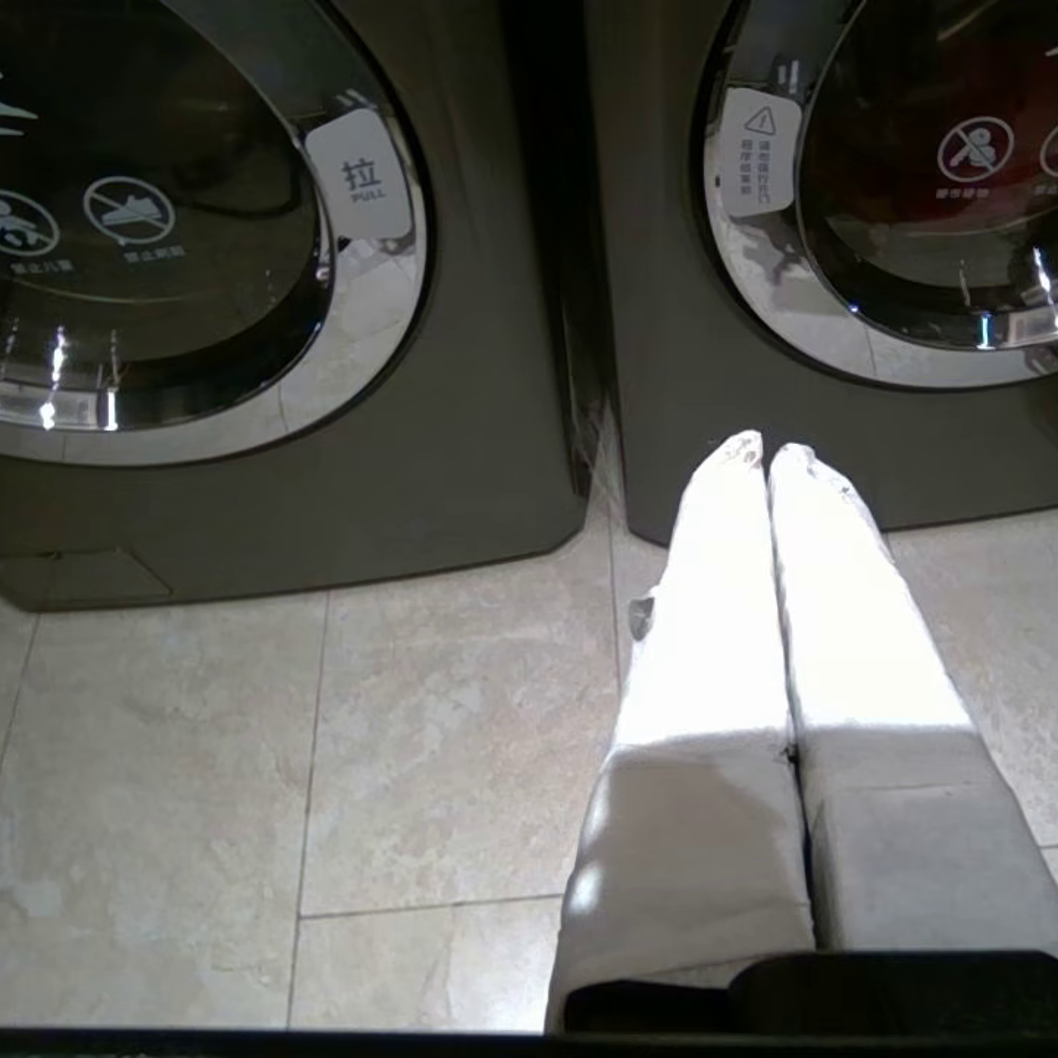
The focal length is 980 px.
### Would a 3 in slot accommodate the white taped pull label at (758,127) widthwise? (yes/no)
Yes

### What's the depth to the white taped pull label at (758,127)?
64.1 cm

